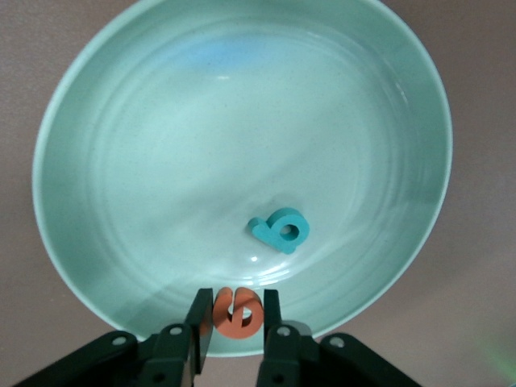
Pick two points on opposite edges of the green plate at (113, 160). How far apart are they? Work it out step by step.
True span ~ 18.9 cm
Edge pixels: (33, 168), (450, 168)
Span in pixels = 450 - 33 = 417 px
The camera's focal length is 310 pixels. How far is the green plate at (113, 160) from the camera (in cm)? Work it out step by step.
Depth = focal length * true span / span in pixels = 310 * 18.9 / 417 = 14.1 cm
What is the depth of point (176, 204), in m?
0.163
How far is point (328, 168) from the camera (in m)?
0.171
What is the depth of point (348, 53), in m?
0.140
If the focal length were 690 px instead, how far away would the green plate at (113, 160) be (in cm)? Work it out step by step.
Depth = focal length * true span / span in pixels = 690 * 18.9 / 417 = 31.3 cm
